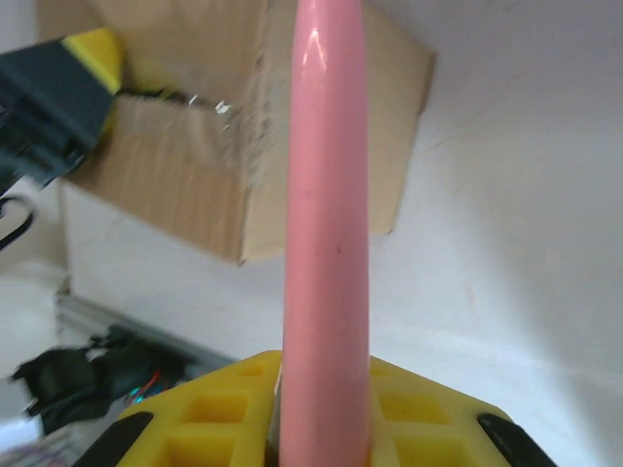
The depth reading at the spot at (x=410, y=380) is 75mm.
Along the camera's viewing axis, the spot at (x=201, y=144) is 175mm out.
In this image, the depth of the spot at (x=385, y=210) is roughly 279mm.
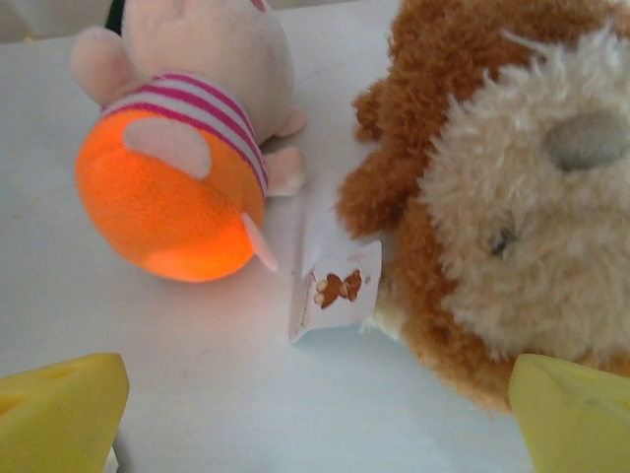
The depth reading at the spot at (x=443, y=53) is 141mm.
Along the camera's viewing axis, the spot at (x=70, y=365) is 85mm out.
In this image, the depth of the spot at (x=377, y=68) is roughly 283mm.
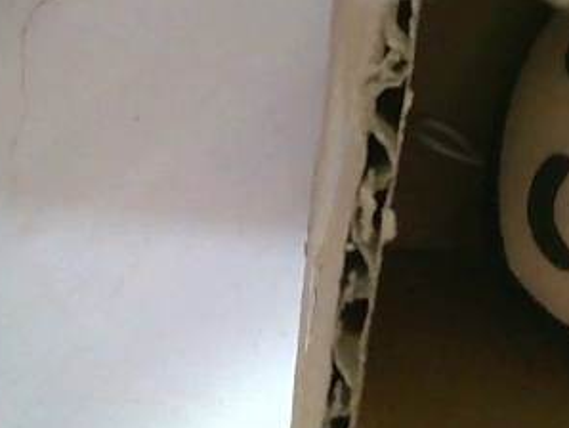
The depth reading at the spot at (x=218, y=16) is 317mm.
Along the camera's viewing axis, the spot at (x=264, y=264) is 318mm out.
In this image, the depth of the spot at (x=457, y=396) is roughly 208mm.
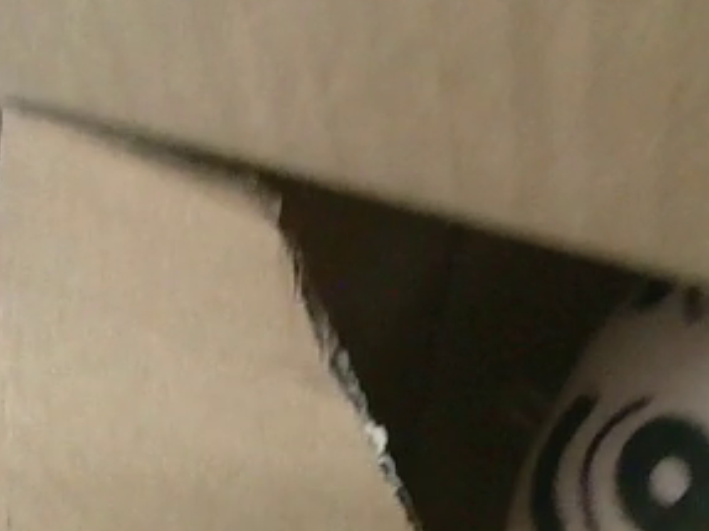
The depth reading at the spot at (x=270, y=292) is 114mm.
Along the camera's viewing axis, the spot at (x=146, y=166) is 116mm out.
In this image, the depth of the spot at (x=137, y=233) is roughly 117mm.
